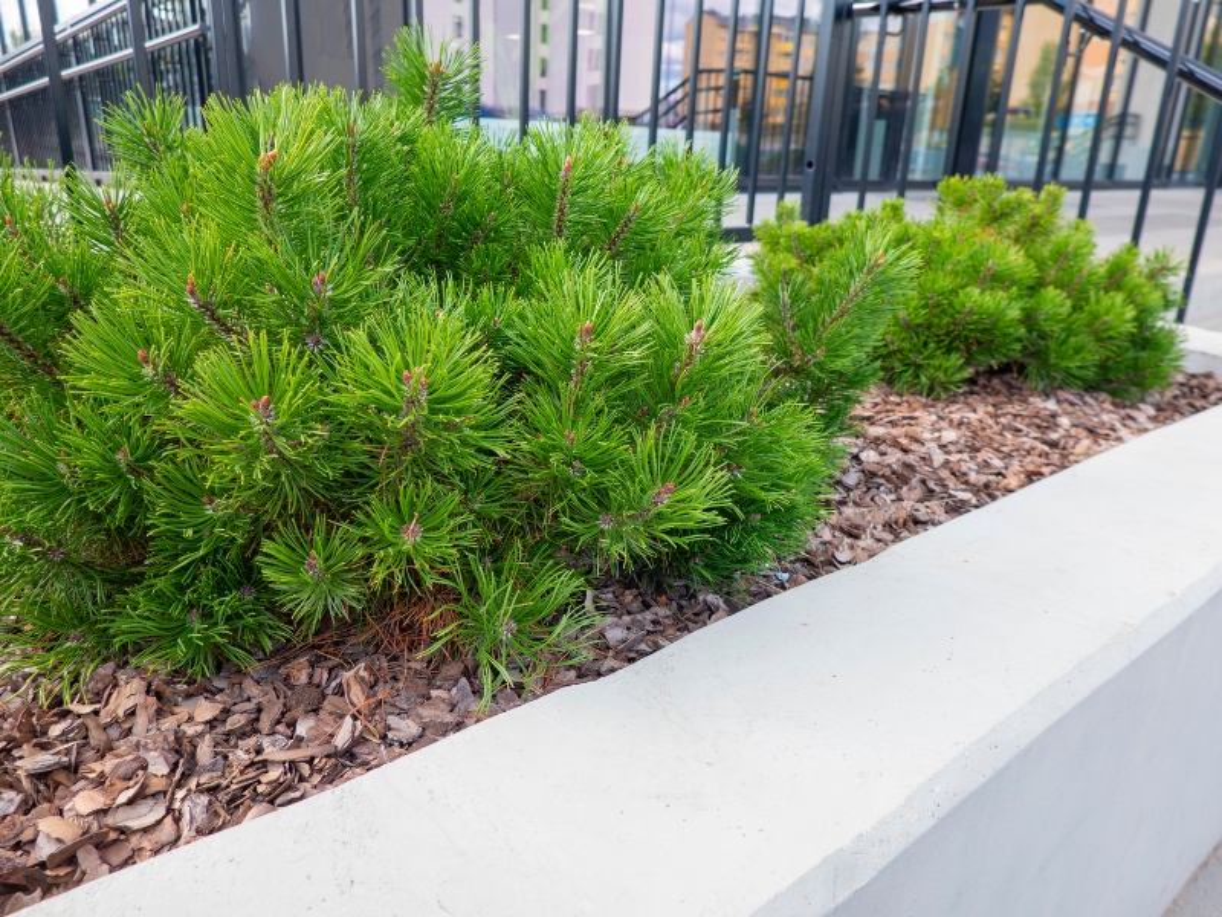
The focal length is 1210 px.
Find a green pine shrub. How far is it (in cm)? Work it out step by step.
Position in the image: (982, 292)
Edges: (759, 265), (1175, 332)
Apparent size = sqrt((1175 - 759)**2 + (332 - 265)**2) = 421 px
Actual size ~ 80.0 cm
Distance = focal length * actual size / apparent size = 1210 * 80.0 / 421 = 229.9 cm
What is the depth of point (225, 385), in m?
1.187
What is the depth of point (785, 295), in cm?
161.8
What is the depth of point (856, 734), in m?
1.323
